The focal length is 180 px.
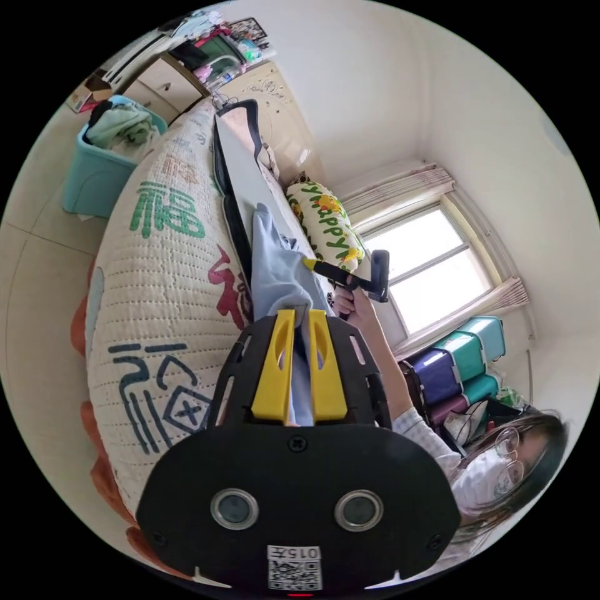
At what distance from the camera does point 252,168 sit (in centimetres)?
73.0

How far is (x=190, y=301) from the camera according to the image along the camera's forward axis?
0.488 ft

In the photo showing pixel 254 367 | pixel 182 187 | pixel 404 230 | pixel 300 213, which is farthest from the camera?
pixel 404 230

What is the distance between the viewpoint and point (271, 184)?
3.759ft

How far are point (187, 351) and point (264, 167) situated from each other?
1.768 metres

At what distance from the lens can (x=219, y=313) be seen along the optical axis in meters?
0.178

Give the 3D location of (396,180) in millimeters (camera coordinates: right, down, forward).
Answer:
(1409, -1875, 1989)

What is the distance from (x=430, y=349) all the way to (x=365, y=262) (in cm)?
132.9

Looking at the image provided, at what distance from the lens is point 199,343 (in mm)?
139

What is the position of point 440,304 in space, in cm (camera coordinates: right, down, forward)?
(185.1, -2.0, 192.3)

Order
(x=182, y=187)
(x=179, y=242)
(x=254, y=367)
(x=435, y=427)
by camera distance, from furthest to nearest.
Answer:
1. (x=435, y=427)
2. (x=182, y=187)
3. (x=179, y=242)
4. (x=254, y=367)

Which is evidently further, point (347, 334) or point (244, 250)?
point (244, 250)

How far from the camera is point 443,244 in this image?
200.5 cm

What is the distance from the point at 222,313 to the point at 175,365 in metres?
0.082

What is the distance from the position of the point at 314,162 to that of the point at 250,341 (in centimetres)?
265.2

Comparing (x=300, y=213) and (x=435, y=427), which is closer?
(x=435, y=427)

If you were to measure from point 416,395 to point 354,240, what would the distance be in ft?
5.347

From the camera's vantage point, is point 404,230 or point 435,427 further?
point 404,230

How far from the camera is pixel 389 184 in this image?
2.023 meters

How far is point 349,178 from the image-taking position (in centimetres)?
227.3

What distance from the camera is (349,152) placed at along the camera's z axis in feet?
5.938

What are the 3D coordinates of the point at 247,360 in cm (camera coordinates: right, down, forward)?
(-2.7, 2.7, 8.1)

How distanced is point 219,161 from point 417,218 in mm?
2874
